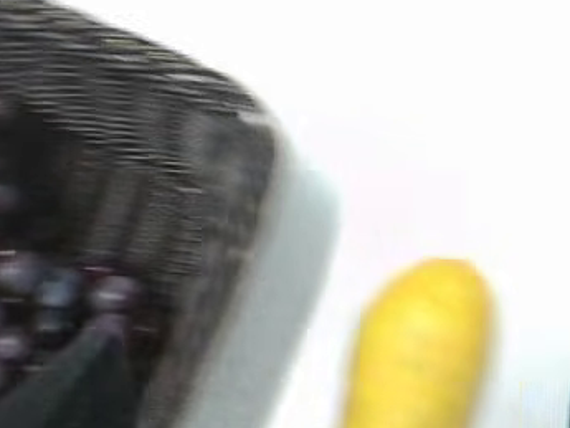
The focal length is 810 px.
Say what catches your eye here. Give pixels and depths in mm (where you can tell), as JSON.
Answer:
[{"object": "basket", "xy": [204, 207]}, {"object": "orange-yellow mango", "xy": [413, 379], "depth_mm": 340}]

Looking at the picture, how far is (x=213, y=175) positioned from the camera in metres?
0.386

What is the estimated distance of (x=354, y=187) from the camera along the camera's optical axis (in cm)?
40.2

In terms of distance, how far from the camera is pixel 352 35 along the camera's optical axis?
1.344ft

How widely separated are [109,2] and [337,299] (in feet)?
0.633

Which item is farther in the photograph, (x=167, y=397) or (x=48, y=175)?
(x=48, y=175)

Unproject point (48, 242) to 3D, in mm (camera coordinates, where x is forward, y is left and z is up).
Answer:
(399, 111, -13)

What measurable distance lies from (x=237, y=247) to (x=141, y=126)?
9.8cm

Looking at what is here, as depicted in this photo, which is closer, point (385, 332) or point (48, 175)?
point (385, 332)

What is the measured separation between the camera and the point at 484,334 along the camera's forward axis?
13.98 inches

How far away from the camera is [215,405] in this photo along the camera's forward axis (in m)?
0.400

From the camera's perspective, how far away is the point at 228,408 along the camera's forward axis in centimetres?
39.9

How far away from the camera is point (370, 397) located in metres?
0.345

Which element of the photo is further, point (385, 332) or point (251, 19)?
point (251, 19)

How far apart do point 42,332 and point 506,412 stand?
8.51 inches

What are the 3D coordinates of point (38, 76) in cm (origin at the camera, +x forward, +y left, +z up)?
(37.8, 10.9, 6.1)

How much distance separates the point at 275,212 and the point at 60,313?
4.31 inches

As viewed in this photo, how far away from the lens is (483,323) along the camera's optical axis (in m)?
0.355
